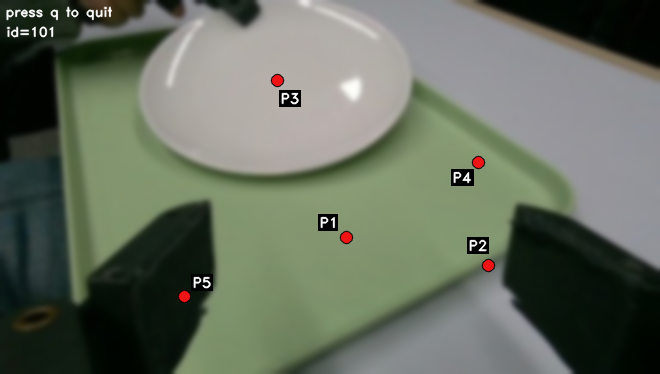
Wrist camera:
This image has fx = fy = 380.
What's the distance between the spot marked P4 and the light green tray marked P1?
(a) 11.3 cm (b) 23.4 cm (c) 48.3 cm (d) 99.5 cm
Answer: a
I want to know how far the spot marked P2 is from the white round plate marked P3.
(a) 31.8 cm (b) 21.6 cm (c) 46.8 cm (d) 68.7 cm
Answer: b
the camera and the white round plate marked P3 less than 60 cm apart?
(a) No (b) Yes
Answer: b
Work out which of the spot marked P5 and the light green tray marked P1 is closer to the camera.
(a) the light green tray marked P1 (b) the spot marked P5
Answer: b
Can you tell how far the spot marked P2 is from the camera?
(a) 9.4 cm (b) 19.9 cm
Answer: b
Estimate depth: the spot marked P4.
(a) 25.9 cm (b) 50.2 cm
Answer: a
